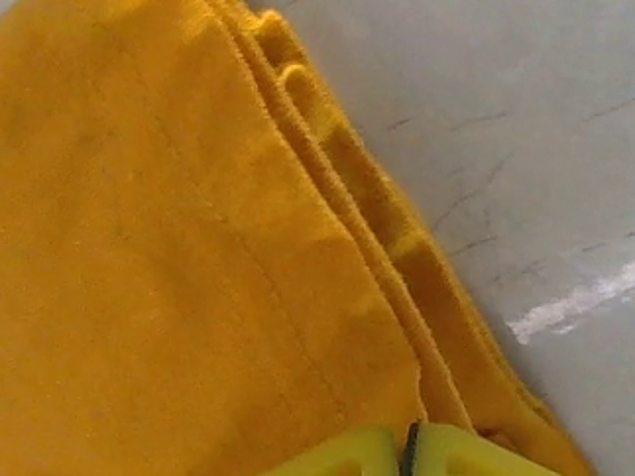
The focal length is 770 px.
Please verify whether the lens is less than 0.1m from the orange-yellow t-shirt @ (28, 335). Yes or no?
no
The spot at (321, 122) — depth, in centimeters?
11.3cm
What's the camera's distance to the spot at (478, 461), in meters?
0.081m
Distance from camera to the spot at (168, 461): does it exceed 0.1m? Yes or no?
yes
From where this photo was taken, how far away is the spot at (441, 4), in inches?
4.3in
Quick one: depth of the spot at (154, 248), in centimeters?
12.0cm
